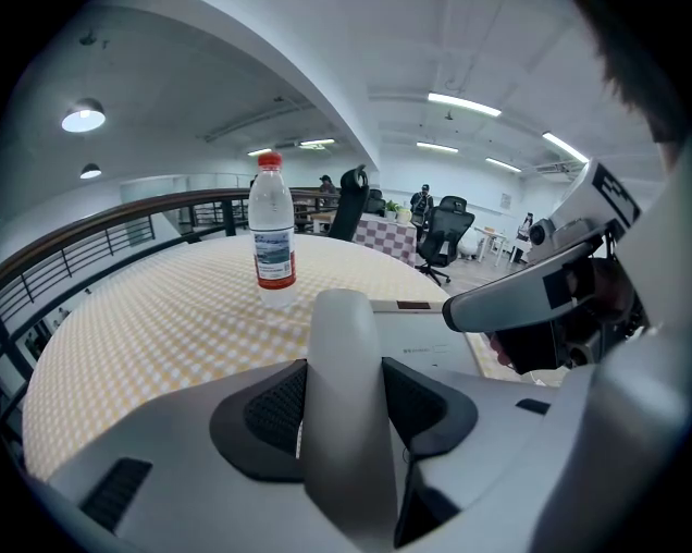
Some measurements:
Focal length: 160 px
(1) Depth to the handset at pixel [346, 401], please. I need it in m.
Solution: It's roughly 0.076 meters from the lens.
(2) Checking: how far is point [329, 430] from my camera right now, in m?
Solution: 0.070 meters.
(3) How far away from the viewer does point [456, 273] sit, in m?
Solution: Its depth is about 2.688 meters.
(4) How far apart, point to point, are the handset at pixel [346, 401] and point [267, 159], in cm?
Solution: Looks like 25.5 centimeters.
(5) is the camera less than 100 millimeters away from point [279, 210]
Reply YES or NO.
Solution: NO
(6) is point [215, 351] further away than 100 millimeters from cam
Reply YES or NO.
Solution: YES
